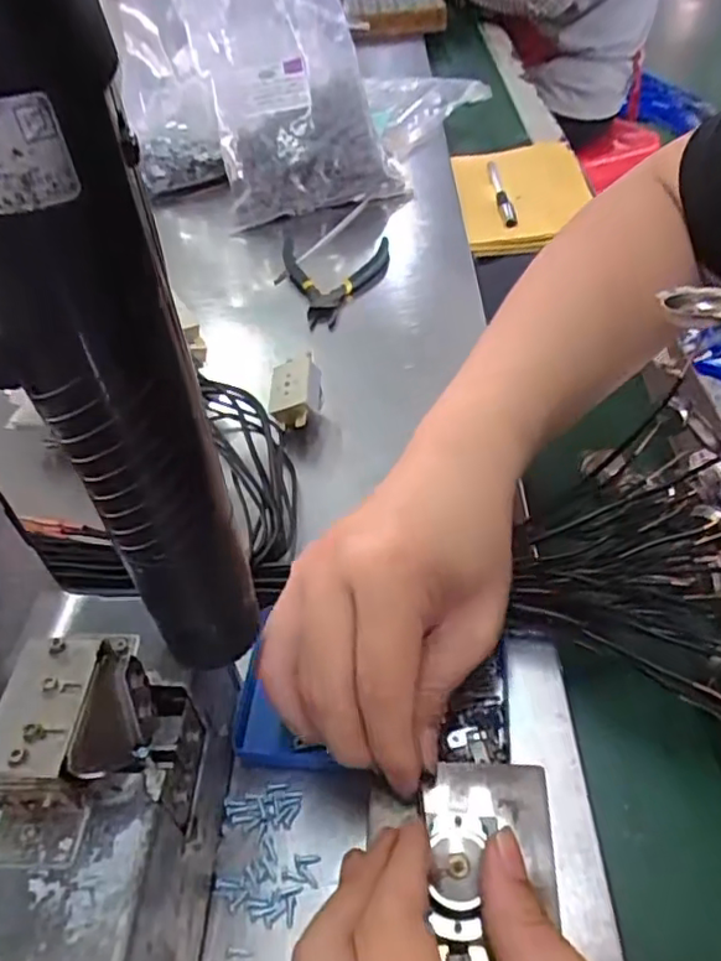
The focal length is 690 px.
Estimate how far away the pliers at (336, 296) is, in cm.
54.5
